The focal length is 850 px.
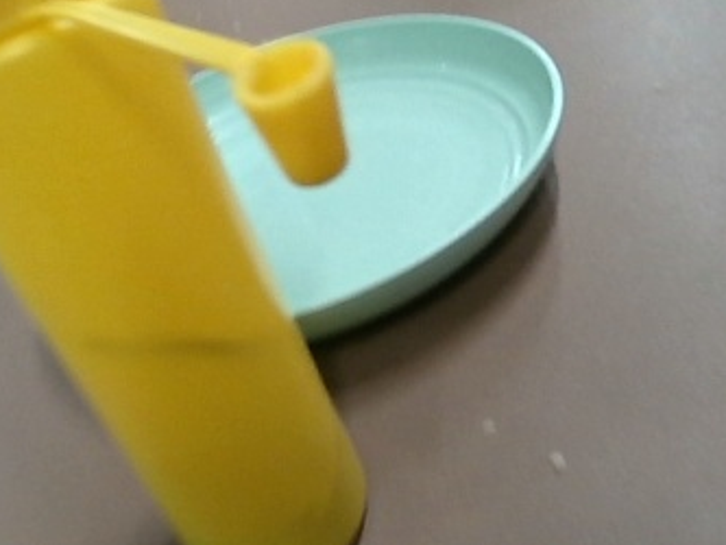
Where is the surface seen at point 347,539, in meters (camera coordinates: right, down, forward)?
(-0.004, 0.061, 0.194)

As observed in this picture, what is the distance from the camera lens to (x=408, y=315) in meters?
0.255

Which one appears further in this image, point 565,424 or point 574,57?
point 574,57

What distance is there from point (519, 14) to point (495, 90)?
95 mm

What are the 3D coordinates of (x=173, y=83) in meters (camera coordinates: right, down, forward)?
(-0.029, -0.029, 0.129)

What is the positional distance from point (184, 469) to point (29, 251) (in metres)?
0.058

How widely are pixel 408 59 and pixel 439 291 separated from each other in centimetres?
13.9

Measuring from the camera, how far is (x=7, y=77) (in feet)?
0.367

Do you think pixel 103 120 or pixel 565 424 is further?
pixel 565 424

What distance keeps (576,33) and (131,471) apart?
259mm

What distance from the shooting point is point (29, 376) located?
0.286 m

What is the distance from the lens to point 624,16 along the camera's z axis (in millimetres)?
368

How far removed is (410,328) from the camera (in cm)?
25.1

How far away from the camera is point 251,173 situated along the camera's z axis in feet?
1.114

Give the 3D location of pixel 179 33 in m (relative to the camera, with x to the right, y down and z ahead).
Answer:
(-0.019, -0.025, 0.086)

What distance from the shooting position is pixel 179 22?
0.531 metres

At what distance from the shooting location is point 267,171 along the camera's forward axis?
1.104 feet

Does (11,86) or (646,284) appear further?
(646,284)

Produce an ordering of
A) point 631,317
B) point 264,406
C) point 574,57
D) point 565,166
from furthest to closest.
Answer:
point 574,57
point 565,166
point 631,317
point 264,406

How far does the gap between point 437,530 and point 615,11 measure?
0.867 feet

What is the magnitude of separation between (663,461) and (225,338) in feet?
0.349

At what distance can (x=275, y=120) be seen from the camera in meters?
0.076

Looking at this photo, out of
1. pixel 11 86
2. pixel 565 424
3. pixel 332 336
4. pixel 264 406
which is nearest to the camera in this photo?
pixel 11 86
